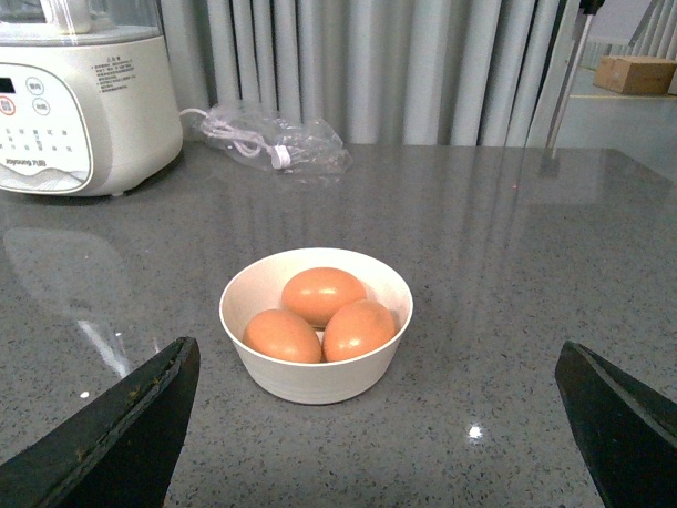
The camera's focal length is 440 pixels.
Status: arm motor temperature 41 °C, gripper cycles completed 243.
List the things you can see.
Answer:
There are eggs, a white bowl, a white kitchen appliance, a clear plastic bag with a white cord, a grey curtain, a cardboard box and a dark speckled tabletop.
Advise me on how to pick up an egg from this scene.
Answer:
Grip it gently around its sides with light, even pressure so the shell doesn't crack.
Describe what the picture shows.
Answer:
A white bowl of brown eggs sits on a dark speckled tabletop between two dark gripper fingers, with a white appliance and a bagged cord behind it.
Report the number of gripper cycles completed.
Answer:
The gripper has completed 243 cycles.
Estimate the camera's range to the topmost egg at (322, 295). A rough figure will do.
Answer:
0.29 meters.
